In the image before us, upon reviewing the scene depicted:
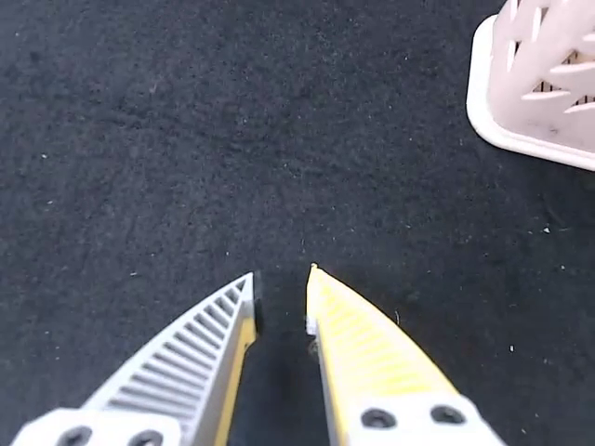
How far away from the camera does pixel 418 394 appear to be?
0.08m

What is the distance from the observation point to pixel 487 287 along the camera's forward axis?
15.6cm

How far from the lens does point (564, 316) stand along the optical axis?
0.507ft

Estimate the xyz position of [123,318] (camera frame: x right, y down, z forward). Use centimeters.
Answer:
(-5.4, 3.3, 14.1)

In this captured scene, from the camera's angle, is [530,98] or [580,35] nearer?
[580,35]

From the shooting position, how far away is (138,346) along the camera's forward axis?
0.14 metres

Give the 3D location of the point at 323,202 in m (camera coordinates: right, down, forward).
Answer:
(0.014, -0.006, 0.161)

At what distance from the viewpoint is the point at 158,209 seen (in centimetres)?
15.5

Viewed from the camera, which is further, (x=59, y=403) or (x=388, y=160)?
(x=388, y=160)

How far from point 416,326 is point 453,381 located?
0.02 metres

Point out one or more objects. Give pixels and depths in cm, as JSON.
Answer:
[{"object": "basket", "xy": [548, 84], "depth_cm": 15.1}]

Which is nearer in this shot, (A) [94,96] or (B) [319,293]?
(B) [319,293]

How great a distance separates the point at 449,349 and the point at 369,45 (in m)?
0.13

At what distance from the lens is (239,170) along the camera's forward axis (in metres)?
0.16

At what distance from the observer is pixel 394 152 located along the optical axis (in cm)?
17.1

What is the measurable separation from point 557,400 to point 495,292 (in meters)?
0.04

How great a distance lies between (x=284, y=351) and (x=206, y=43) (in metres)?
0.13

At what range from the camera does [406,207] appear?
164mm
